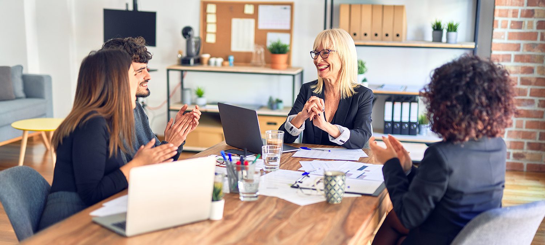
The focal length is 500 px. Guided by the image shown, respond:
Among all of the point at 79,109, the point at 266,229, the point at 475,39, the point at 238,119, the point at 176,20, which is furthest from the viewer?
the point at 176,20

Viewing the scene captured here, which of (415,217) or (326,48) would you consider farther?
(326,48)

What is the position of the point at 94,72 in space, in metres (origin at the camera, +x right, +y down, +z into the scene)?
(-0.57, -0.16, 1.62)

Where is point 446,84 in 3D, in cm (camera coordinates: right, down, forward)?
(49, -11, 141)

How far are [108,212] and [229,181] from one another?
388mm

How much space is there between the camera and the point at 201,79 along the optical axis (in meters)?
5.11

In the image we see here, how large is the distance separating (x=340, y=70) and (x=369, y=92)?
0.62 ft

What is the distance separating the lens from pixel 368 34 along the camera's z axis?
4.28 metres

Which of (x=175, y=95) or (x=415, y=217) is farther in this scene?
(x=175, y=95)

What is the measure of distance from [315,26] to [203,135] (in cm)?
147

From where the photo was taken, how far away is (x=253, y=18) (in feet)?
16.0

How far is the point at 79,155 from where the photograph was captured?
1.54 m

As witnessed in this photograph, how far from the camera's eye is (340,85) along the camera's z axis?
2.66 meters

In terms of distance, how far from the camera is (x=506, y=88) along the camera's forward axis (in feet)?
4.63

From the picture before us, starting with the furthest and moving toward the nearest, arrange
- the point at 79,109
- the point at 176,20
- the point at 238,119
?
1. the point at 176,20
2. the point at 238,119
3. the point at 79,109

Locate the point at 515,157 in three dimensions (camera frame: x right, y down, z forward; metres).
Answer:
(2.07, 0.29, 4.29)

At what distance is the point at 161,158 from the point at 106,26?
11.6 ft

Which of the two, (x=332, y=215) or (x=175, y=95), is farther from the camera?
(x=175, y=95)

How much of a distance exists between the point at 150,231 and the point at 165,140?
0.89m

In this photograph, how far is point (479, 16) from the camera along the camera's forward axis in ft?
14.3

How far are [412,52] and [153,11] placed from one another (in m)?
2.56

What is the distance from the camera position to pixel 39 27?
17.4 ft
